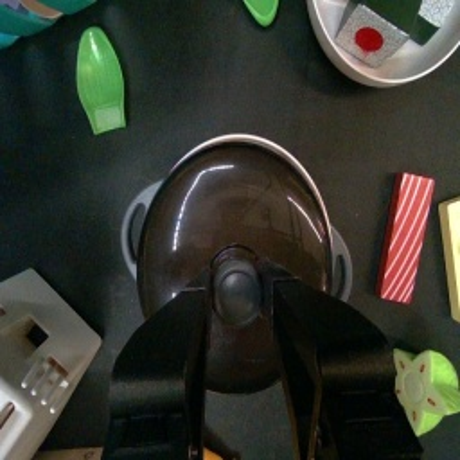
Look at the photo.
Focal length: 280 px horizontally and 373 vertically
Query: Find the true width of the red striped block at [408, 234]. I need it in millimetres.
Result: Around 29 mm
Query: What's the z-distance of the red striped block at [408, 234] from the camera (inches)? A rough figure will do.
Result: Around 9 in
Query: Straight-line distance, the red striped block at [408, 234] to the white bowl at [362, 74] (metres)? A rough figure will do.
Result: Around 0.10 m
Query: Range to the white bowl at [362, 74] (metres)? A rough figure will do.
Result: Around 0.19 m
